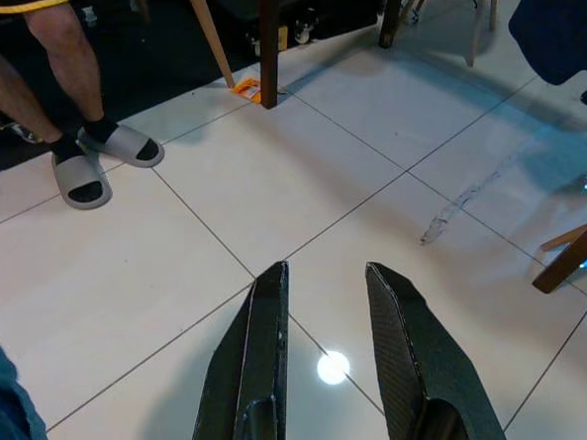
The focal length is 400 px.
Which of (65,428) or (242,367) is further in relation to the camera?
(65,428)

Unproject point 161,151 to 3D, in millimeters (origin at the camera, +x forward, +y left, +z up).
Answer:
(1181, 382, 197)

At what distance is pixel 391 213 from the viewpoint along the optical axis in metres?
1.07

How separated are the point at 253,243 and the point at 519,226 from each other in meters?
0.69

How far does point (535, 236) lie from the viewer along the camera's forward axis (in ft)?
3.38

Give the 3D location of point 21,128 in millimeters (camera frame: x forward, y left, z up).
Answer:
(1127, 753, 254)

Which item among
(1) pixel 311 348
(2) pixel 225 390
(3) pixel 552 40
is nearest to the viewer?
(2) pixel 225 390

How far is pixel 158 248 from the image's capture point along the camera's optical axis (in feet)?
3.25

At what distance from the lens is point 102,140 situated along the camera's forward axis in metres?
1.12

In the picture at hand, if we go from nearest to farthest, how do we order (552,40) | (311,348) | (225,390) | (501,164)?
(225,390)
(552,40)
(311,348)
(501,164)

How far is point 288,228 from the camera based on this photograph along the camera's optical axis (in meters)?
1.03

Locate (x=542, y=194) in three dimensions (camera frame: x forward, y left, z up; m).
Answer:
(1.118, -0.690, 0.071)

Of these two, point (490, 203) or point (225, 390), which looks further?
point (490, 203)

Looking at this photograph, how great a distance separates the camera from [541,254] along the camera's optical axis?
3.286ft

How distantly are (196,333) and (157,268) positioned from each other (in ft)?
0.63

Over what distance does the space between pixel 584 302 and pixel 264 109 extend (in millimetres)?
1022

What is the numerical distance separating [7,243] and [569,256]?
1285 millimetres

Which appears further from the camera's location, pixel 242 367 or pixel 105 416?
pixel 105 416

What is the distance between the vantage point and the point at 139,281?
937mm

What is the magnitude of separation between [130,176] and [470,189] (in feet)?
3.12

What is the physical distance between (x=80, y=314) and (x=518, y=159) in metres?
1.24

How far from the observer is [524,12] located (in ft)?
2.07

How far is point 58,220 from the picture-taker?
103.8cm
